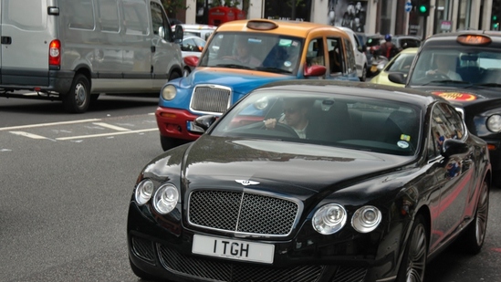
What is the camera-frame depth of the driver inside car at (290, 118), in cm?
761.3
